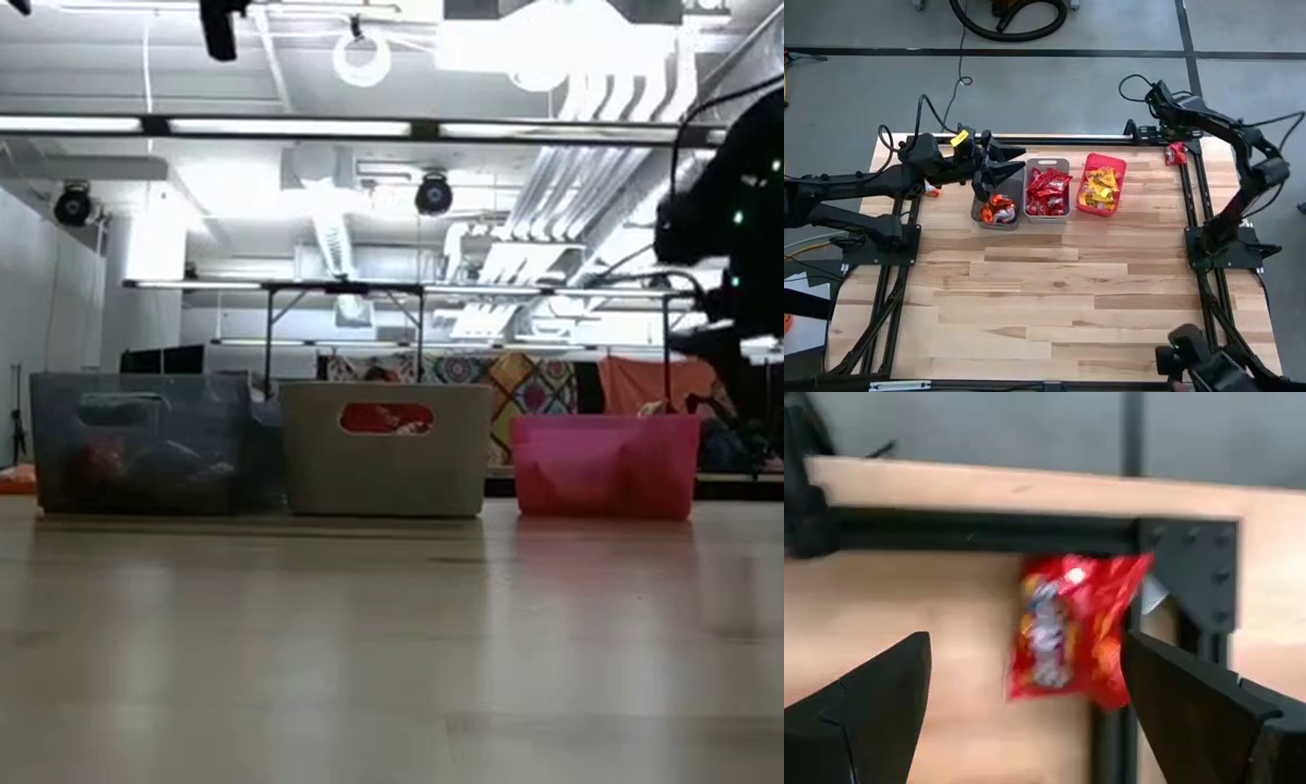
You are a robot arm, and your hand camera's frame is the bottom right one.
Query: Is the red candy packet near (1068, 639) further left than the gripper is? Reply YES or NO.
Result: NO
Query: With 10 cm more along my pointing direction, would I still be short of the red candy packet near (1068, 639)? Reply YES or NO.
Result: NO
